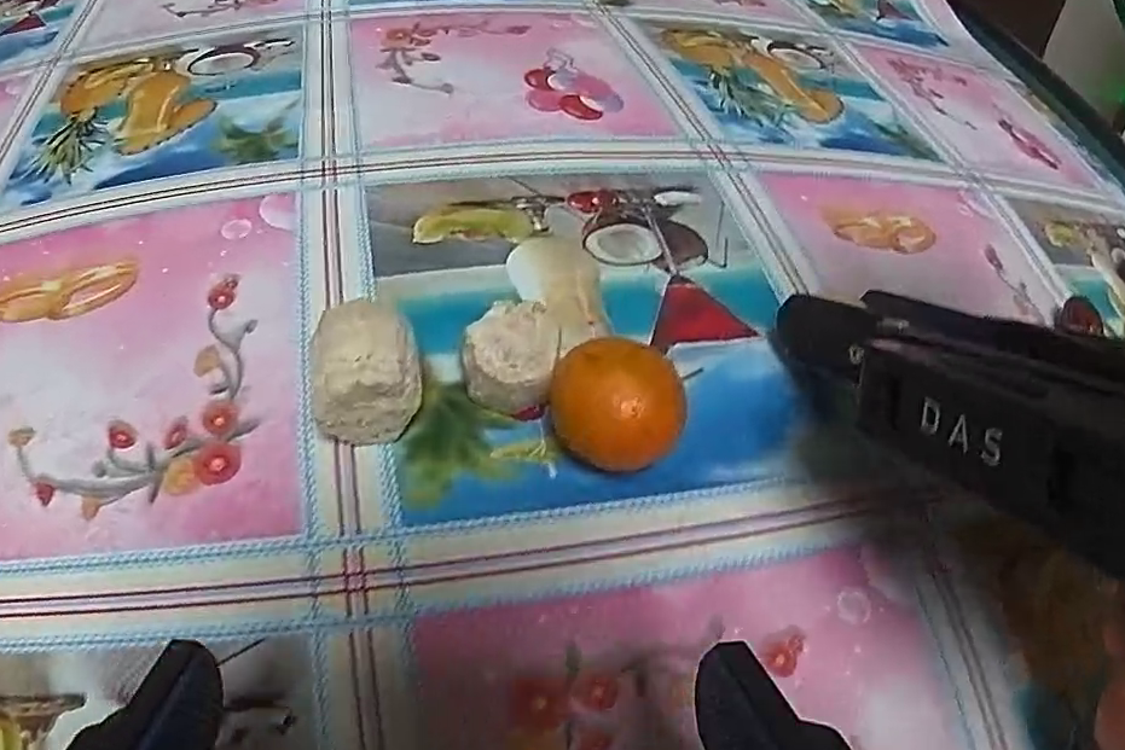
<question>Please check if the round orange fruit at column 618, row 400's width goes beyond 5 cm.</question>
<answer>No</answer>
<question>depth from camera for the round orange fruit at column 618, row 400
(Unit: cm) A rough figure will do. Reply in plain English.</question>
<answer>The round orange fruit at column 618, row 400 appears at a camera distance of 16 cm.</answer>
